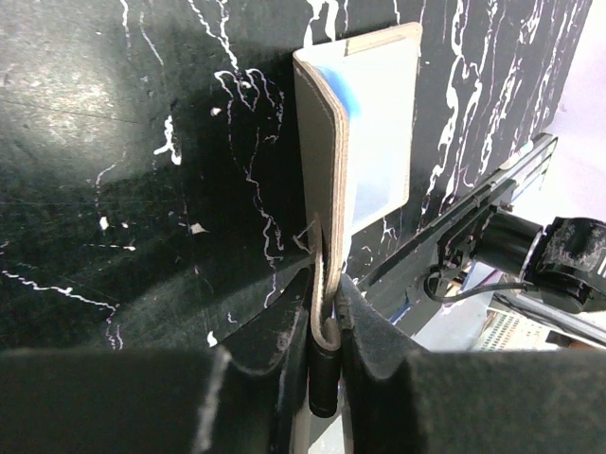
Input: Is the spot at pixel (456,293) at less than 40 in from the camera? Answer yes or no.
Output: yes
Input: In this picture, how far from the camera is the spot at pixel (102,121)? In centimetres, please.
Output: 11.5 cm
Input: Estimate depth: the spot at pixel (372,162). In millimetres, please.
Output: 221 mm
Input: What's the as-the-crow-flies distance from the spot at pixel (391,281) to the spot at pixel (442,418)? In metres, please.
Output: 0.306 m
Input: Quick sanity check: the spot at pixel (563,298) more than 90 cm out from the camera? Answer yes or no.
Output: no
